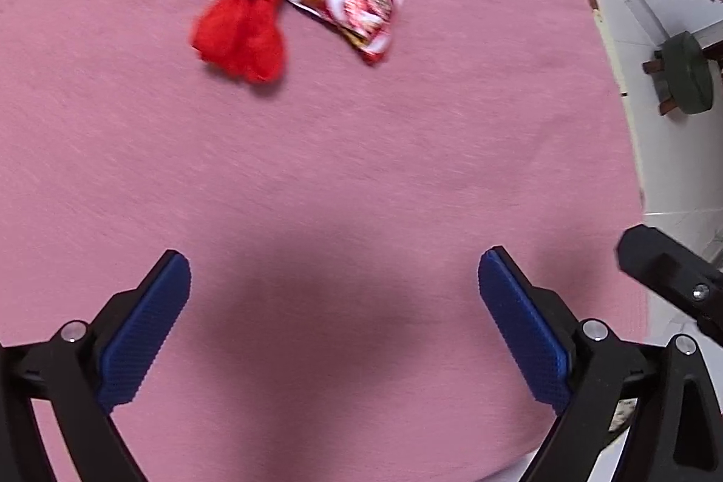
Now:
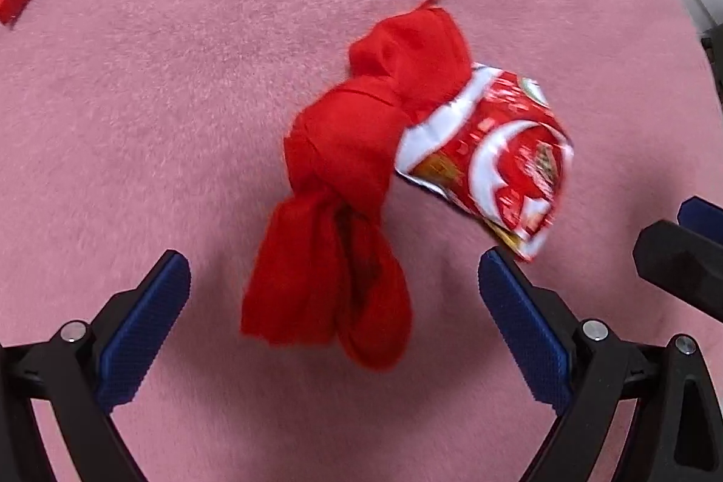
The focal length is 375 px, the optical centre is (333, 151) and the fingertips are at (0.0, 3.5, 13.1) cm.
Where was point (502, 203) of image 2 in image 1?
[347, 11]
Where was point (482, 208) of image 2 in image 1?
[335, 15]
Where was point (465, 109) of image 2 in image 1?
out of view
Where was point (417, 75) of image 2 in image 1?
out of view
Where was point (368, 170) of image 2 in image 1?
out of view
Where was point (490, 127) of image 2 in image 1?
out of view
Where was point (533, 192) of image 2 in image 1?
[367, 8]
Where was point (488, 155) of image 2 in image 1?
out of view
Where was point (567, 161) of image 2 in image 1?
[397, 3]
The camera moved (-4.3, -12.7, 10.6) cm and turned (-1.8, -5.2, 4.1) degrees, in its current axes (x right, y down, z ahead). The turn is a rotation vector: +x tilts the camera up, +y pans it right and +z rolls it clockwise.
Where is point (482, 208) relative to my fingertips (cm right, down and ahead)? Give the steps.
Match in image 1: (335, 15)
Lens distortion: small
Without the rotation = (335, 15) rotated by (1.8, 5.2, -4.1) degrees = (359, 0)
Parallax in y = 0 - 208 = -208 px
Pixels from centre = 0 - 151 = -151 px
Depth = (focal length * move down - pixels from centre * move ahead) / parallax = (375 * (-12.7) - (-151) * 10.6) / (-208) = (-4762.5 - (-1600.6)) / (-208) = -3161.9 / (-208) = 15.2 cm
Right of the camera ≈ 6.5 cm
Down from the camera ≈ 2.5 cm
Offset = (right, down, depth) - fingertips = (6.5, 2.5, 15.2) - (0.0, 3.5, 13.1) = (6.5, -1.0, 2.1) cm
Between the fingers? no
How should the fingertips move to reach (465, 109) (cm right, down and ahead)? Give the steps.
Match in image 1: out of view, so can't triangulate
Estimated depth ≈ 14.3 cm
Right of the camera ≈ 5.3 cm
Down from the camera ≈ -1.7 cm
Offset = (right, down, depth) - fingertips = (5.3, -1.7, 14.3) - (0.0, 3.5, 13.1) = (5.3, -5.2, 1.2) cm
Between the fingers? no
